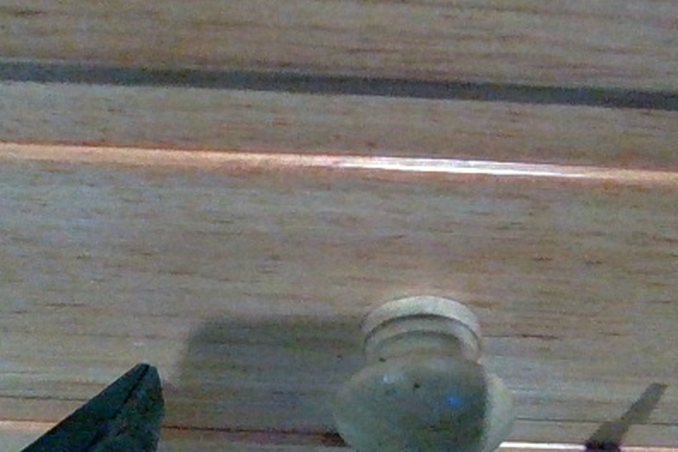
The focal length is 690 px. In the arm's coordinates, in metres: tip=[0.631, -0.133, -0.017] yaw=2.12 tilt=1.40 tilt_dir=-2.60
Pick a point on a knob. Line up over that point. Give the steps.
Knob: at (422, 404)
Going straight down, the gripper lands at: (430, 395)
Offset right in the image ≈ -0.003 m
Offset up in the image ≈ -0.011 m
Image right, in the arm's axes = (cos(yaw), sin(yaw)) = (cos(2.12), sin(2.12)) = (-0.522, 0.853)
Image up, in the arm's axes = (-sin(yaw), cos(yaw)) = (-0.853, -0.522)
Move = offset right × image right + offset up × image up = -0.003 × (-0.522, 0.853) + (-0.011) × (-0.853, -0.522) = (0.011, 0.003) m
New position = tip + move = (0.631, -0.133) + (0.011, 0.003) = (0.642, -0.130) m
Distance to move = √(0.011² + 0.003²) = 0.011 m
Lined up already (within 0.02 m)? 0.011 < 0.02, so yes
